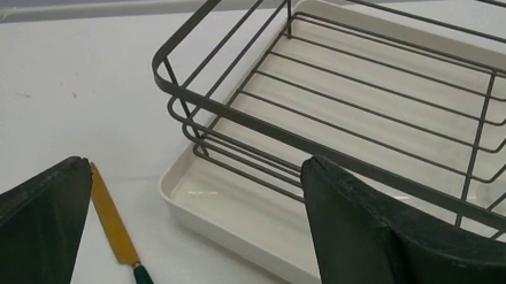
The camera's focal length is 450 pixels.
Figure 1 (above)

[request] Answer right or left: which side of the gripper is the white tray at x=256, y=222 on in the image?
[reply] right
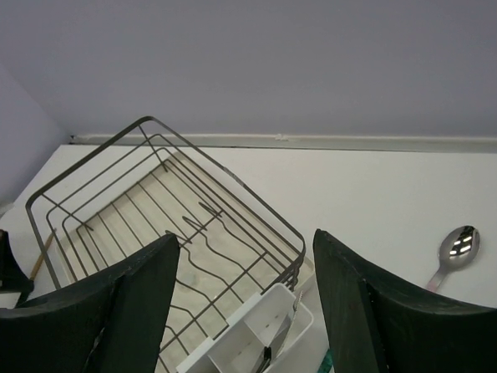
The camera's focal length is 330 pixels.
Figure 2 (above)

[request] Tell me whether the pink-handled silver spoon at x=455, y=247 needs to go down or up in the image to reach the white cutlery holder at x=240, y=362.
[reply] down
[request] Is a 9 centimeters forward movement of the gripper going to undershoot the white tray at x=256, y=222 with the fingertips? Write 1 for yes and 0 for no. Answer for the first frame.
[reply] 0
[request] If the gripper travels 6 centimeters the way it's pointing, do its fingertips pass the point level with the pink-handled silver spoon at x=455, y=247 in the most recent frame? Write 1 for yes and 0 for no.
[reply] 0
